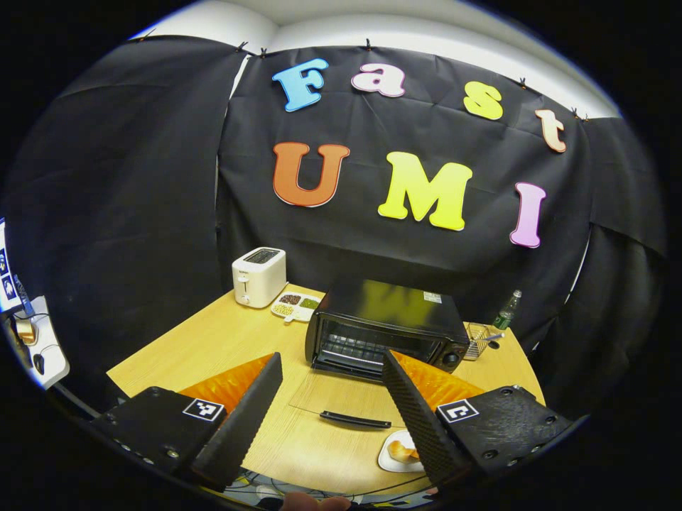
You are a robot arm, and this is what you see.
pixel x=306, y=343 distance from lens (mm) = 425
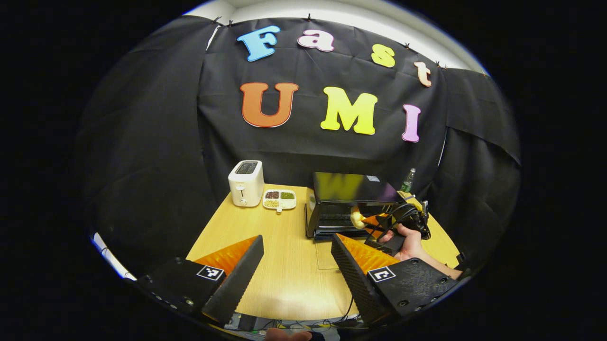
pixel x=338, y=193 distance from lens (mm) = 418
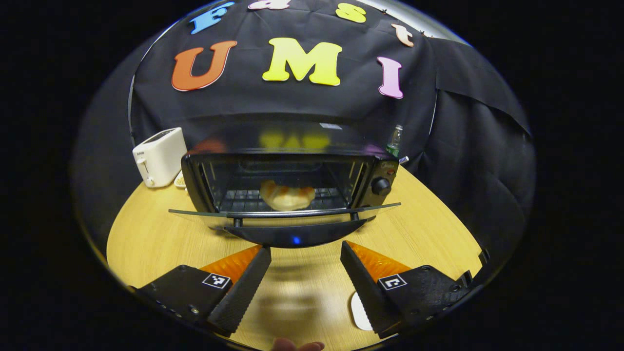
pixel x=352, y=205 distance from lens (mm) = 246
